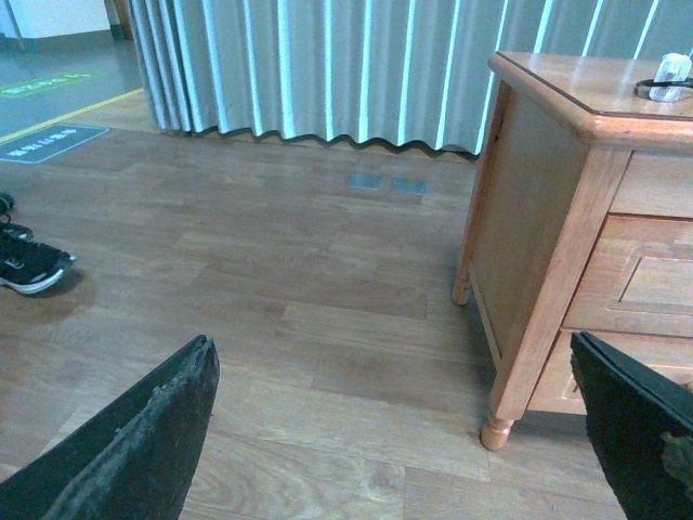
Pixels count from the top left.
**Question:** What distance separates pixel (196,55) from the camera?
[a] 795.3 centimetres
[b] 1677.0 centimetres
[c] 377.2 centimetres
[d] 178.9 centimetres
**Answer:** [d] 178.9 centimetres

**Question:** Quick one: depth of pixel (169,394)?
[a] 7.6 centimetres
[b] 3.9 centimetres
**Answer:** [a] 7.6 centimetres

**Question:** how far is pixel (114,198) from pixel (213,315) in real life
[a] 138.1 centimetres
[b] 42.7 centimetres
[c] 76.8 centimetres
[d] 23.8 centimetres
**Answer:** [c] 76.8 centimetres

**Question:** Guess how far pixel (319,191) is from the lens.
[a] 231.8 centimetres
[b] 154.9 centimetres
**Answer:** [b] 154.9 centimetres

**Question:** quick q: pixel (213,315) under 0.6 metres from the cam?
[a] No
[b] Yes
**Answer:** [a] No

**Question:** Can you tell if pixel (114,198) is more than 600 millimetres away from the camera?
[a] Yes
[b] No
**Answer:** [a] Yes

